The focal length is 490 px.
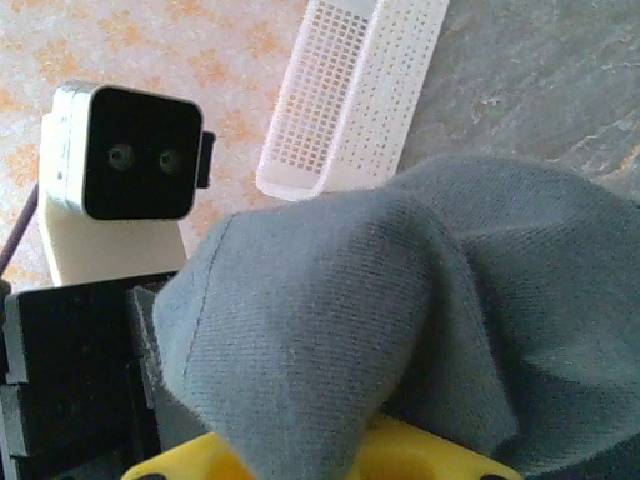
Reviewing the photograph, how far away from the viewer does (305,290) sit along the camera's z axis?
6.3 cm

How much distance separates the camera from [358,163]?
1.760ft

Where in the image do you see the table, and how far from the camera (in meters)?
[568, 54], 0.396 meters

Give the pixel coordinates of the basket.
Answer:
(356, 79)

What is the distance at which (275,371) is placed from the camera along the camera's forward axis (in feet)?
0.200

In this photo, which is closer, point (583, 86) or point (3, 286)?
point (3, 286)

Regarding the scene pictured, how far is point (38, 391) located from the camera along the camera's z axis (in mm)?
132

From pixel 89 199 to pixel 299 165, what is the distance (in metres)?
0.606

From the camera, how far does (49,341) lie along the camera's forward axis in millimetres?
135

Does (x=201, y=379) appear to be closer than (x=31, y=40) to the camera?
Yes

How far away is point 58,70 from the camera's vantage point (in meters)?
0.642

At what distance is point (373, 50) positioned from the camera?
1.659 ft

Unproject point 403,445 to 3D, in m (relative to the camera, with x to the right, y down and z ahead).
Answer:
(0.012, 0.030, 0.072)

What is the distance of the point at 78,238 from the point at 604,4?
412 millimetres

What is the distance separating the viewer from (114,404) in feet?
0.479

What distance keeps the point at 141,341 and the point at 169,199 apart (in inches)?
2.12

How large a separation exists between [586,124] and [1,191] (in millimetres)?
675

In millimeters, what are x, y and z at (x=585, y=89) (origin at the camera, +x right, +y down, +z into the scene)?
(205, -116, 371)

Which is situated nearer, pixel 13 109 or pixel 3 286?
pixel 3 286
